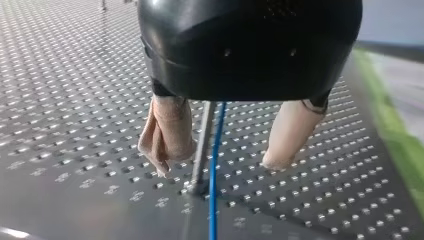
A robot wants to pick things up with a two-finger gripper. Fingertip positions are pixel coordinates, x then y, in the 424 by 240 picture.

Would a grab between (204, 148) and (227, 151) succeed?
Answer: Yes

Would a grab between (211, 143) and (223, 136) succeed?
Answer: No

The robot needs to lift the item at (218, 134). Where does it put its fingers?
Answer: [[204, 136], [230, 142]]

